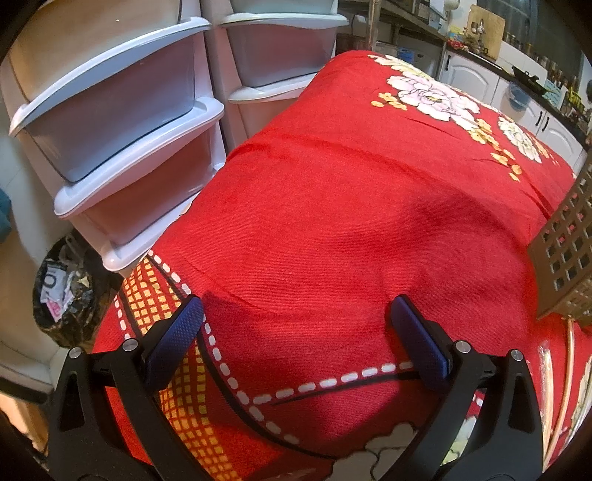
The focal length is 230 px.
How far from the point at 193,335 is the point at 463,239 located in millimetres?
160

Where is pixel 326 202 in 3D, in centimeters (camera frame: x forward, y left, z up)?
(13.1, -1.8, 2.0)

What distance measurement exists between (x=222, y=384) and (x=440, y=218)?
15.0 centimetres

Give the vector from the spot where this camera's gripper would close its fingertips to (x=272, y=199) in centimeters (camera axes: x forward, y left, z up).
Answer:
(0.3, 1.3, 5.6)

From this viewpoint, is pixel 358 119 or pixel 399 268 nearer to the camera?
pixel 399 268

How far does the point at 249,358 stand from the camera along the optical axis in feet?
0.279

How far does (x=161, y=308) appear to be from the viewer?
0.099m

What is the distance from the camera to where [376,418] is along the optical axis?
6.6 cm

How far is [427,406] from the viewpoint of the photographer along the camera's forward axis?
65 mm

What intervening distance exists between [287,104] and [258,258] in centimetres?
41.2

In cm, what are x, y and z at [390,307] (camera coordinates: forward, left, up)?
(9.5, -4.4, -3.3)

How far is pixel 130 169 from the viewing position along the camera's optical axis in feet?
0.840

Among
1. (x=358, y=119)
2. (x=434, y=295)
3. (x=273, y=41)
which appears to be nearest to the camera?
(x=434, y=295)

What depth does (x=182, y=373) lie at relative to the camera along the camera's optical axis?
79mm

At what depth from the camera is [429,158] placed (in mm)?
163

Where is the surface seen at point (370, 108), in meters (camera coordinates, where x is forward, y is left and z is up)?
(0.217, -0.084, 0.142)

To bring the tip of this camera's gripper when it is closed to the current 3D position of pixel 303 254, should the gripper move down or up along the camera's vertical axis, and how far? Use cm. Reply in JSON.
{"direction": "up", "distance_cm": 2.6}

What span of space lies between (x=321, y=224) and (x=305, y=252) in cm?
1.9

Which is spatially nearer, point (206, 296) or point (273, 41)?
point (206, 296)

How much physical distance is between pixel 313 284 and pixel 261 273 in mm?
25

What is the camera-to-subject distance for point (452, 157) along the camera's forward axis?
169mm

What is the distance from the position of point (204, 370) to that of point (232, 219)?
0.081 m

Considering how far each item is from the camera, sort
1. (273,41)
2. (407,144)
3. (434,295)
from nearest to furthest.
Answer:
(434,295) < (407,144) < (273,41)

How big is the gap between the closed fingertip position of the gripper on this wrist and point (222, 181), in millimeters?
90

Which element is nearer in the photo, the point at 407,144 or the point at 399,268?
the point at 399,268

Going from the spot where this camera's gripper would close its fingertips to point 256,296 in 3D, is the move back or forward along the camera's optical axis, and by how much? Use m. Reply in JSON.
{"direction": "back", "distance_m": 0.030}

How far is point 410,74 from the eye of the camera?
0.945 ft
